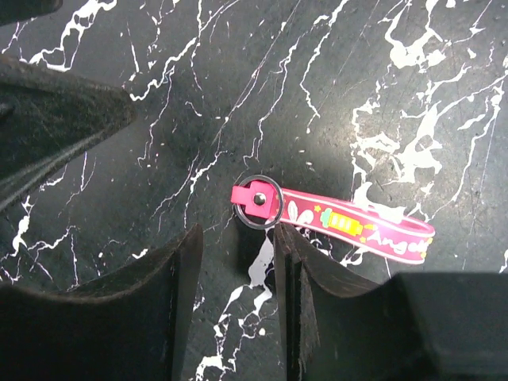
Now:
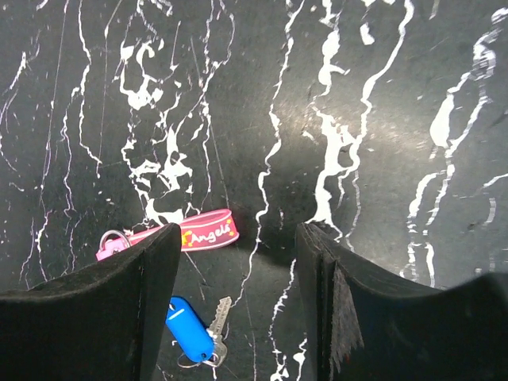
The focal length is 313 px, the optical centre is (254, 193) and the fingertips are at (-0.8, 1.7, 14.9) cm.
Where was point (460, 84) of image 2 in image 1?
out of view
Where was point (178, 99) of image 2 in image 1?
[463, 73]
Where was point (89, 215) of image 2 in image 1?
[274, 173]
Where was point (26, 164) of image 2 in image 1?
[217, 86]
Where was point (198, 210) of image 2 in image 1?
[427, 216]
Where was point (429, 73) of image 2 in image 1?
out of view
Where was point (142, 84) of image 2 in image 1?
[419, 38]
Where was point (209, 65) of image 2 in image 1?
out of view
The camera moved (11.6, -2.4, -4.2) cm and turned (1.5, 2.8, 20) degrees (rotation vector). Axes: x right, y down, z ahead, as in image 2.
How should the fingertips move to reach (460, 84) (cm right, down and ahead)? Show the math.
Match in image 1: out of view, so can't triangulate
Depth ≈ 16.6 cm
Right of the camera ≈ 11.1 cm
Down from the camera ≈ -5.9 cm
From the fingertips = (right, down, depth) - fingertips = (11.1, -5.9, 16.6) - (-0.8, 1.7, 14.9) = (11.9, -7.6, 1.7) cm
Between the fingers? no
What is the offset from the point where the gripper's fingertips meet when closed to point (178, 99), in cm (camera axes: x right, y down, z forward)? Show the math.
Match in image 1: (463, 73)
Lens distortion: small
Without the rotation = (463, 73) rotated by (-1.5, -2.8, -20) degrees = (390, 26)
Parallax in x = 390 - 178 = 212 px
Pixels from centre = 390 - 254 = 136 px
Depth = (focal length × move right - pixels from centre × move ahead) / parallax = (313 × 11.6 - 136 × (-4.2)) / 212 = (3630.8 - (-571.2)) / 212 = 4202 / 212 = 19.8 cm
Right of the camera = (x - centre x) × depth / focal length = (178 - 254) × 19.8 / 313 = -4.8 cm
Down from the camera = (y - centre y) × depth / focal length = (99 - 193) × 19.8 / 313 = -5.9 cm
From the fingertips = (right, down, depth) - fingertips = (-4.8, -5.9, 19.8) - (-0.8, 1.7, 14.9) = (-4.0, -7.6, 4.9) cm
Between the fingers? no
